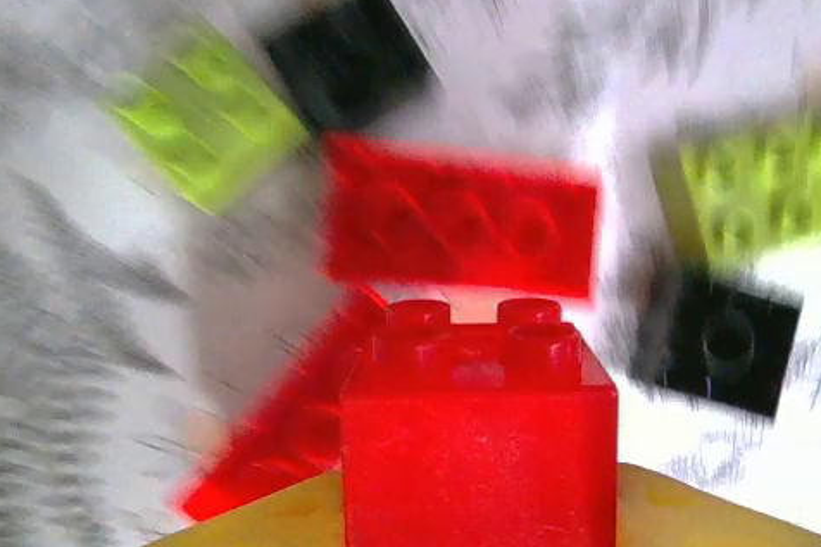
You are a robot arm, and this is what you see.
Compute the real length of the loose legos. Answer in meters. 0.064
Estimate how far the red brick seen at (478, 396) lies from the loose legos seen at (461, 214) in the physical scene. Answer in meters. 0.089
To pick up the loose legos, how wide is it across (meters)? 0.031
